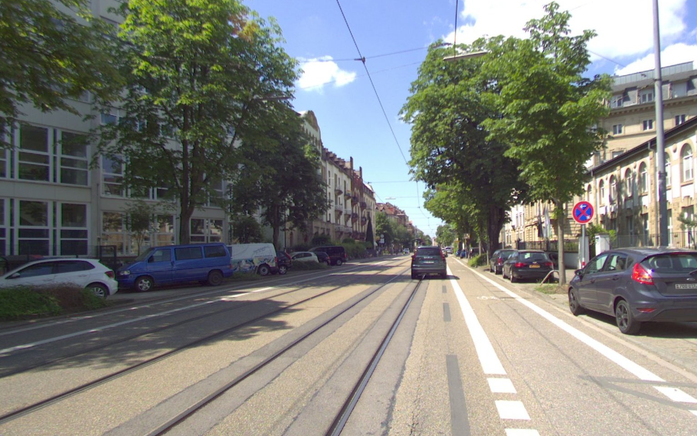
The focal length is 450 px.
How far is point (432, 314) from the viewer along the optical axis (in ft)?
33.6

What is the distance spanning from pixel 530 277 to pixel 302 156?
19.5 meters

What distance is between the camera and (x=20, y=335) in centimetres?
890

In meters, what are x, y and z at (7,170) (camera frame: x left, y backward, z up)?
(19.10, -26.63, 2.54)

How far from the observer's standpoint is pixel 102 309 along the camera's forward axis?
12.9 m

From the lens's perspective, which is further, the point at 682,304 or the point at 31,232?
the point at 31,232

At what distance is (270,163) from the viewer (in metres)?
32.1

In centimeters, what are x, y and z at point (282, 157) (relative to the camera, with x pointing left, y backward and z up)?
(493, -3463, 442)

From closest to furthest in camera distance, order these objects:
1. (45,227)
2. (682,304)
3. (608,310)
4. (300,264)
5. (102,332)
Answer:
(682,304) → (608,310) → (102,332) → (45,227) → (300,264)

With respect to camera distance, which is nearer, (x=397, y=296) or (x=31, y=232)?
(x=397, y=296)

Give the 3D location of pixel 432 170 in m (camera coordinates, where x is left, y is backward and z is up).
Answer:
(-7.34, -39.15, 4.03)

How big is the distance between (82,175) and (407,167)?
2241 cm

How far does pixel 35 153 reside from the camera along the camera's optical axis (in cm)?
2377

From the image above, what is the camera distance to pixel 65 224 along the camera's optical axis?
2756 centimetres

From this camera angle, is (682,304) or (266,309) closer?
(682,304)

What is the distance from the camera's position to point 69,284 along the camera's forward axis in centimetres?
1262

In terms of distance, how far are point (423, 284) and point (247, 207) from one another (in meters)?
16.2

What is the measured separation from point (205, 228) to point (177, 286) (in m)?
16.7

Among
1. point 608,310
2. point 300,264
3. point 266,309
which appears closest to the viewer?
point 608,310

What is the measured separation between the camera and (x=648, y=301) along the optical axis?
6984 mm

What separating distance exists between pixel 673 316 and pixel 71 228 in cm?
2793

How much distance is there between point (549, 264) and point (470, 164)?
14.6 m

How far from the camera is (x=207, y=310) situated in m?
12.1
